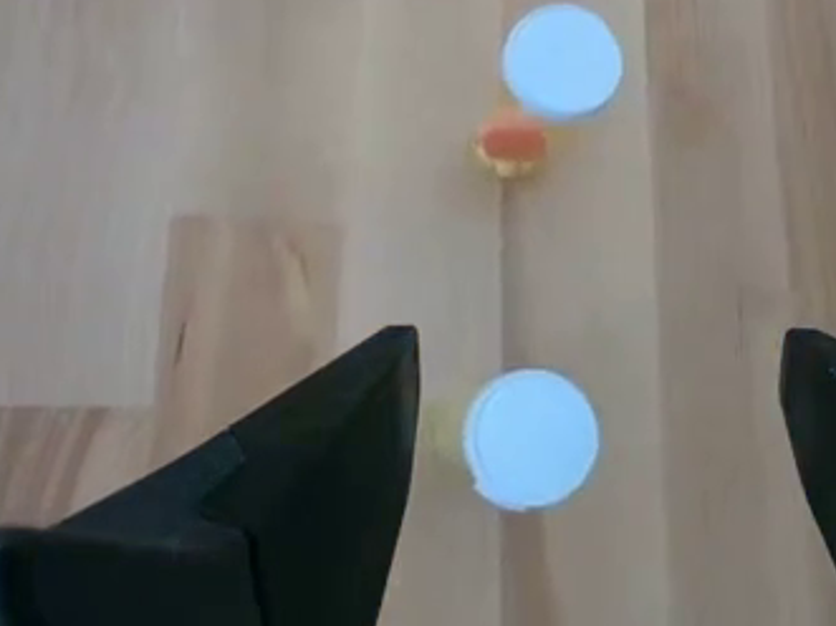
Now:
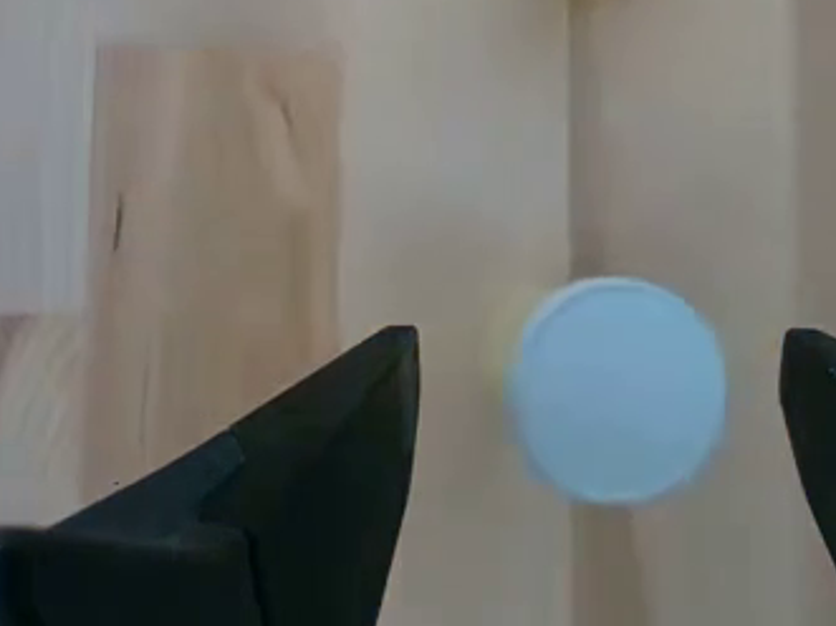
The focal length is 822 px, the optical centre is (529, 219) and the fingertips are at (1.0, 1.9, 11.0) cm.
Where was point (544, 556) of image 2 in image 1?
[479, 577]
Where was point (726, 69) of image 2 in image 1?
[610, 237]
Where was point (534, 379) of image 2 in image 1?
[482, 425]
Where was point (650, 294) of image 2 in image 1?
[558, 381]
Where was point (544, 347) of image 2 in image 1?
[486, 412]
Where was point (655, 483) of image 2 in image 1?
[560, 492]
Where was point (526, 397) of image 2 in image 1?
[472, 449]
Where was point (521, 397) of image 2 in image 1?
[468, 453]
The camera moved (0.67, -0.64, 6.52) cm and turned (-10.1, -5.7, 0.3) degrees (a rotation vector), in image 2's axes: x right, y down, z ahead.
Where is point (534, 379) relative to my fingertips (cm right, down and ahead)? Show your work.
Match in image 1: (482, 425)
Lens distortion: small
With the camera's turn undone = (482, 425) rotated by (10.1, 5.7, -0.3) degrees = (565, 276)
Parallax in y = 276 - 379 = -103 px
Pixels from centre = 276 - 219 = 57 px
Depth = (focal length · move down - pixels from centre · move ahead) / parallax = (822 · (-0.64) - 57 · 6.52) / (-103) = (-526.08 - 371.64) / (-103) = -897.72 / (-103) = 8.7 cm
Right of the camera = (x - centre x) · depth / focal length = (534 - 529) · 8.7 / 822 = 0.1 cm
Down from the camera = (y - centre y) · depth / focal length = (379 - 219) · 8.7 / 822 = 1.7 cm
Offset = (right, down, depth) - fingertips = (0.1, 1.7, 8.7) - (1.0, 1.9, 11.0) = (-0.9, -0.2, -2.3) cm
Between the fingers? yes
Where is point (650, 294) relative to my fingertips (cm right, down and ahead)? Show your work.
Match in image 1: (558, 381)
Lens distortion: small
With the camera's turn undone = (558, 381) rotated by (10.1, 5.7, -0.3) degrees = (640, 234)
Parallax in y = 234 - 294 = -60 px
Pixels from centre = 234 - 219 = 15 px
Depth = (focal length · move down - pixels from centre · move ahead) / parallax = (822 · (-0.64) - 15 · 6.52) / (-60) = (-526.08 - 97.8) / (-60) = -623.88 / (-60) = 10.4 cm
Right of the camera = (x - centre x) · depth / focal length = (650 - 529) · 10.4 / 822 = 1.5 cm
Down from the camera = (y - centre y) · depth / focal length = (294 - 219) · 10.4 / 822 = 0.9 cm
Offset = (right, down, depth) - fingertips = (1.5, 0.9, 10.4) - (1.0, 1.9, 11.0) = (0.5, -1.0, -0.6) cm
Between the fingers? maybe
